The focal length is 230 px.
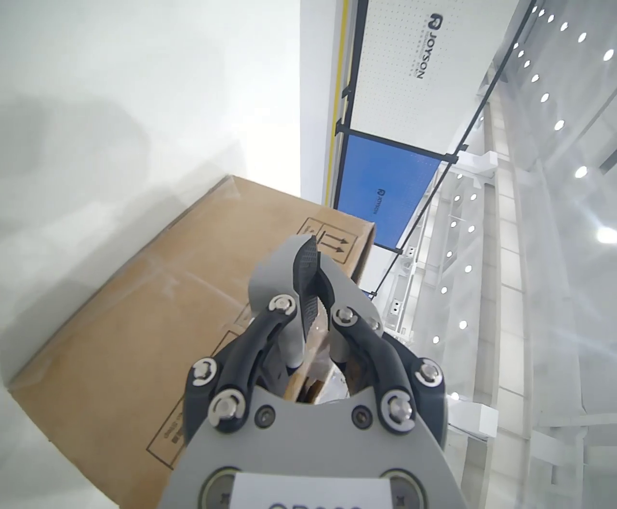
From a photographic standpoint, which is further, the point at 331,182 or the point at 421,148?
the point at 331,182

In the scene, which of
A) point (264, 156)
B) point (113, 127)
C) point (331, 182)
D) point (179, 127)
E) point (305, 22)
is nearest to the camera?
point (113, 127)

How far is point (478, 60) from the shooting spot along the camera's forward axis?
142.0cm

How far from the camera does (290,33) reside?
9.52 inches

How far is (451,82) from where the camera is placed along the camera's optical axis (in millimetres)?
1584

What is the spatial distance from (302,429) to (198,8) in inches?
9.75

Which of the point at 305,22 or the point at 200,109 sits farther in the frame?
the point at 305,22

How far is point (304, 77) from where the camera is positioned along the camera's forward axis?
1.405 meters

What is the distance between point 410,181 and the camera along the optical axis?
90.28 inches

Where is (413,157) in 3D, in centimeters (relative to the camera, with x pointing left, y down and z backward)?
(-91.5, -90.1, -211.8)

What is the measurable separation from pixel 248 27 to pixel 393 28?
201.7cm

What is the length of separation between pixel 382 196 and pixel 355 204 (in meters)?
0.362

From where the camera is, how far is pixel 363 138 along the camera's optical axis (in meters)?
2.209

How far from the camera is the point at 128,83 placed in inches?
5.11

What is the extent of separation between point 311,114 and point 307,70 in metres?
0.306

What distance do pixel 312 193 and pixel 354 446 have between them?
238.3cm

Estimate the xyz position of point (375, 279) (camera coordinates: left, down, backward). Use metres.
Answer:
(-1.009, 0.406, -3.804)

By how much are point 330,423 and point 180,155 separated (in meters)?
0.210

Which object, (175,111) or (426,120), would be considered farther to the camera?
(426,120)

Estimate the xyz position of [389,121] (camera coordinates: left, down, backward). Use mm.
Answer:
(-656, -1168, -1990)

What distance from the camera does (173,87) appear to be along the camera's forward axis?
15.6cm

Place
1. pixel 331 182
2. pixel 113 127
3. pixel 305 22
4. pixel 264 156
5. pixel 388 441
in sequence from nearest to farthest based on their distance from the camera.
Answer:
pixel 388 441 < pixel 113 127 < pixel 264 156 < pixel 305 22 < pixel 331 182

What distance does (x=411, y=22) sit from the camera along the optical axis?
4.737 ft
